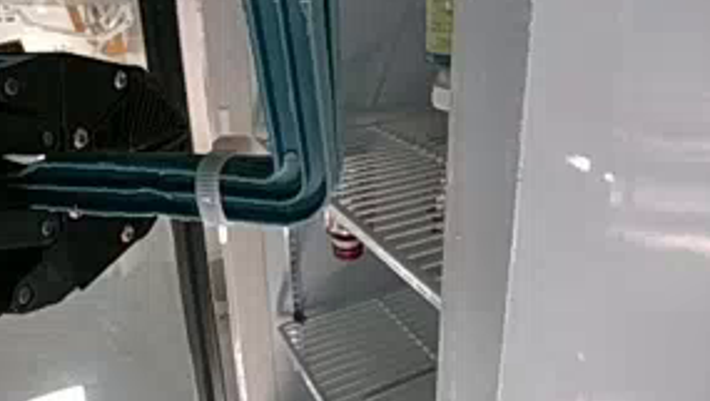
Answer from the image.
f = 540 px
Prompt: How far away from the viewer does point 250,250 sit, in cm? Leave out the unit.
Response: 73.4

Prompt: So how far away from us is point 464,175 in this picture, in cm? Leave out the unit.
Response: 21.9

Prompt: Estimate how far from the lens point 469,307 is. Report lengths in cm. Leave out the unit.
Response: 23.7

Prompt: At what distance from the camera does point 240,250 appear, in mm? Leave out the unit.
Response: 728

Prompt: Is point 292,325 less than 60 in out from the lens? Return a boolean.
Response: true

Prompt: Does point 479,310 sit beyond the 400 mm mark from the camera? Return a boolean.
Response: false

